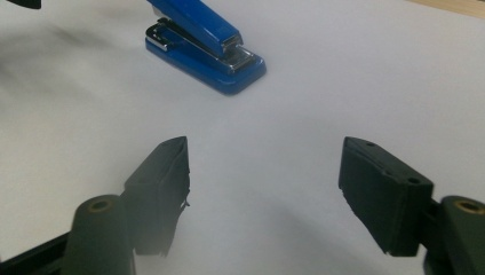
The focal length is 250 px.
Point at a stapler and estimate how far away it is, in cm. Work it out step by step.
Pixel: (192, 39)
Endpoints: (184, 70), (219, 16)
Span in pixels = √((219 − 184)² + (70 − 16)²) = 64 px
Actual span ≈ 5.4 cm
Distance = focal length × actual span / span in pixels = 250 × 5.4 / 64 = 21.1 cm
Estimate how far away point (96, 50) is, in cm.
26.6
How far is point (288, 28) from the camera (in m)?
0.267
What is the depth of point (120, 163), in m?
0.169
